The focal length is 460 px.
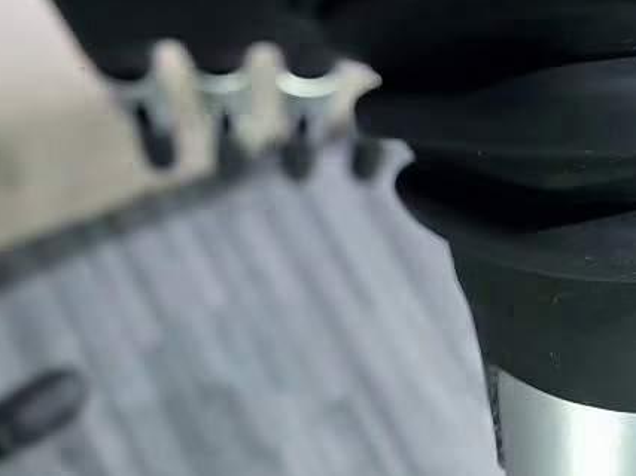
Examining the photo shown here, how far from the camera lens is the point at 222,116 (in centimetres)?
14.9

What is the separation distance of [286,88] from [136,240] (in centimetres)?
51.2

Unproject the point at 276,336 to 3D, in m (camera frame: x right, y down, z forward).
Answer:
(-0.058, 0.138, 0.635)

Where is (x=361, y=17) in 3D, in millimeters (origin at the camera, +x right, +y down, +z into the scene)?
(6, -33, 73)

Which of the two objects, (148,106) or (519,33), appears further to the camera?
(148,106)

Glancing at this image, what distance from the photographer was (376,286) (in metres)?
0.700

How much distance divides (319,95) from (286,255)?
51.0cm

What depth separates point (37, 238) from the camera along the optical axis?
577 millimetres

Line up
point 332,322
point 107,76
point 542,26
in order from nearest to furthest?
point 542,26 < point 107,76 < point 332,322

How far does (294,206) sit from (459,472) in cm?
45.5

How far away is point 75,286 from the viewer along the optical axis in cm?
57.8

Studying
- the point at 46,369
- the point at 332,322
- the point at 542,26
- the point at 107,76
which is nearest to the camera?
the point at 542,26

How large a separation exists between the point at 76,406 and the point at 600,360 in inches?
23.62

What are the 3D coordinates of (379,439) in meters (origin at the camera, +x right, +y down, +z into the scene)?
(0.084, 0.282, 0.644)

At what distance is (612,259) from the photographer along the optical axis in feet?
0.234

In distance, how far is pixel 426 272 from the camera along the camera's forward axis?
733 millimetres

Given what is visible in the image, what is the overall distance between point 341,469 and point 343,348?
15.9 centimetres

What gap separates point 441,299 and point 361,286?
0.134 m

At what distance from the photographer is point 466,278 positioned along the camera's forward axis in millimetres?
101

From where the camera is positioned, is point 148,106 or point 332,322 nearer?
point 148,106

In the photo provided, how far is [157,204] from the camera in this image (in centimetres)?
63.3

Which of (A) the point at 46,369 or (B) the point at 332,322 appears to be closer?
(A) the point at 46,369

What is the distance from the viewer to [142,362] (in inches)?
22.78
